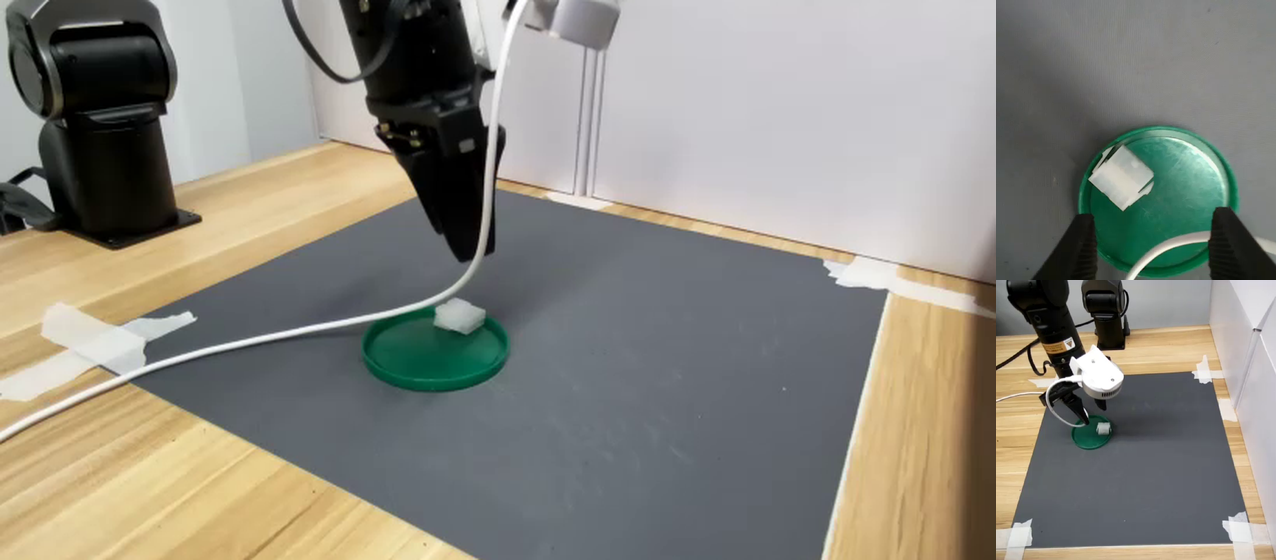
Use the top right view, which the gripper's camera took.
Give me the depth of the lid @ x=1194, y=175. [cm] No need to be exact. 20 centimeters
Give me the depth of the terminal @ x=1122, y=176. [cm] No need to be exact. 20 centimeters
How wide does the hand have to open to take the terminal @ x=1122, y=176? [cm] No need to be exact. 3 centimeters
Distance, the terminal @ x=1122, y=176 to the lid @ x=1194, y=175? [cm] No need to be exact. 4 centimeters
